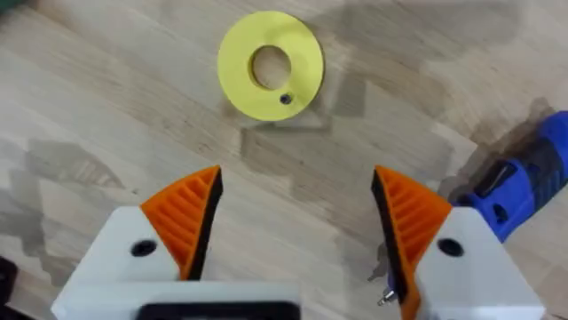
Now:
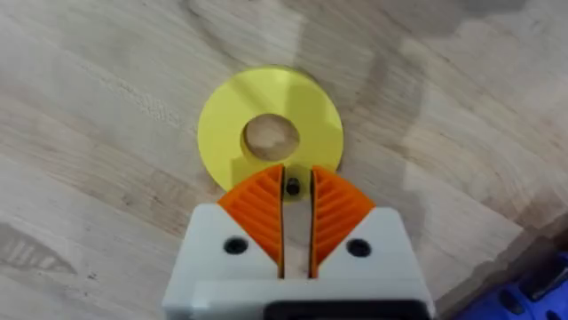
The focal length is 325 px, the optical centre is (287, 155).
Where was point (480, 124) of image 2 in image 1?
[430, 53]
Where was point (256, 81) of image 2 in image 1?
[259, 20]
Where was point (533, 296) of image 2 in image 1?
[483, 194]
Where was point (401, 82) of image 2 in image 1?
[366, 21]
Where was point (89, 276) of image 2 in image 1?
[133, 191]
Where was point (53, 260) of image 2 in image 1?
[108, 176]
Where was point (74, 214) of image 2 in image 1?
[126, 137]
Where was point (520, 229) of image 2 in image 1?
[475, 146]
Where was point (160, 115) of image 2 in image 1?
[191, 53]
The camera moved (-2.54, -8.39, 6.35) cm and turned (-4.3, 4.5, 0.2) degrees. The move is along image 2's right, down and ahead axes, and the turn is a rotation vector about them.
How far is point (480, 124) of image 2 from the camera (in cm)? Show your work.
Same point in image 1: (430, 53)
Lens distortion: small
Corrected for the turn = (430, 53) rotated by (4.3, -4.5, -0.2) degrees = (403, 29)
Disparity in y = 29 - 124 = -95 px
Pixels from centre = 29 - 155 = -126 px
Depth = (focal length · move down - pixels from centre · move ahead) / disparity = (325 · (-8.39) - (-126) · 6.35) / (-95) = (-2726.75 - (-800.1)) / (-95) = -1926.65 / (-95) = 20.3 cm
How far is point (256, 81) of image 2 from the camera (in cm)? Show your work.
Same point in image 1: (259, 20)
Lens distortion: small
Corrected for the turn = (259, 20) rotated by (4.3, -4.5, -0.2) degrees = (231, -11)
Disparity in y = -11 - 81 = -92 px
Pixels from centre = -11 - 155 = -166 px
Depth = (focal length · move down - pixels from centre · move ahead) / disparity = (325 · (-8.39) - (-166) · 6.35) / (-92) = (-2726.75 - (-1054.1)) / (-92) = -1672.65 / (-92) = 18.2 cm
